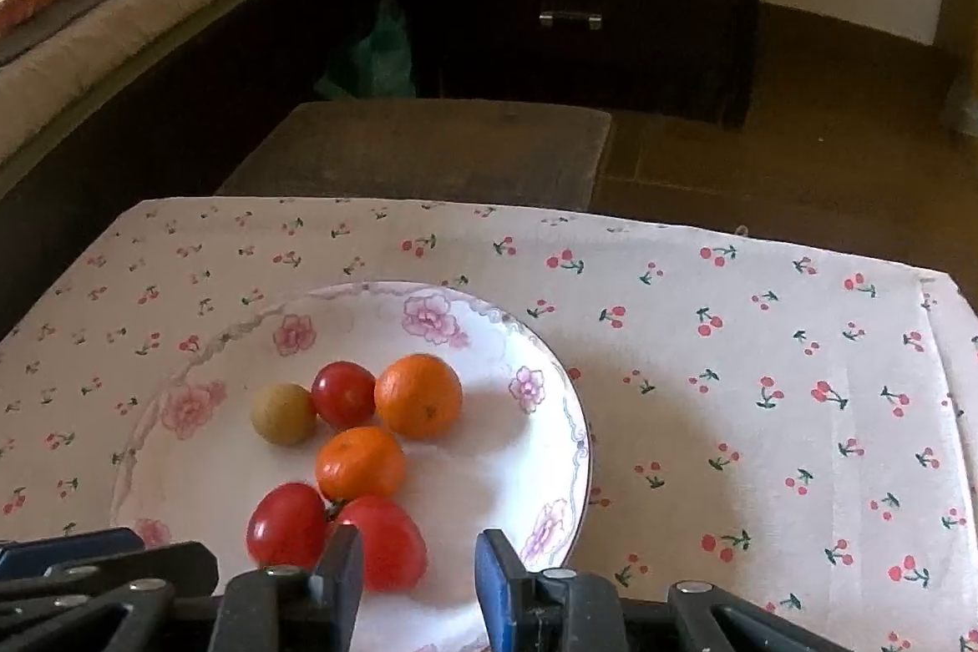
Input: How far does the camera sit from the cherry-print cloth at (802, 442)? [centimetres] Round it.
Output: The camera is 22 cm from the cherry-print cloth at (802, 442).
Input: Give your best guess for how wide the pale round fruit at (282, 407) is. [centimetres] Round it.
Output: roughly 3 cm
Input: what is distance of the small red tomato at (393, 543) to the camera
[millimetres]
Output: The camera is 204 mm from the small red tomato at (393, 543).
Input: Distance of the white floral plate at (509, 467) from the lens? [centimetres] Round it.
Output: Its depth is about 24 cm.
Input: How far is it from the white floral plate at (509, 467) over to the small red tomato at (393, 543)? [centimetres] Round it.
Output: The distance is about 6 cm.
